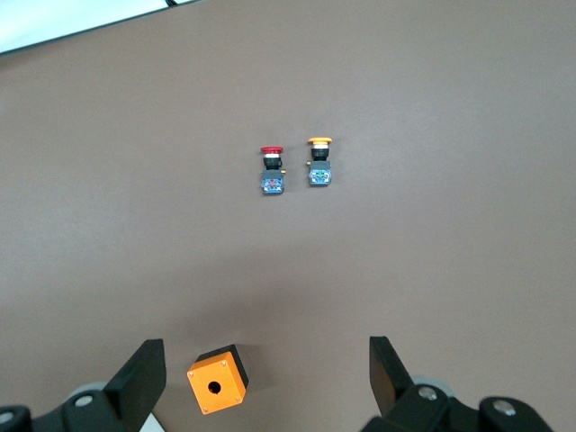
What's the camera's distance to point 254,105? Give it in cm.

59.4 cm

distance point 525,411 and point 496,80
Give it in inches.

24.0 in

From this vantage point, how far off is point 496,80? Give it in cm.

56.4 cm

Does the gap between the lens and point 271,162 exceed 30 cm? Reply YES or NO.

YES

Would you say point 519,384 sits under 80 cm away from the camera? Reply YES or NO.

YES

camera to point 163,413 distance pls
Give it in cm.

64.3 cm

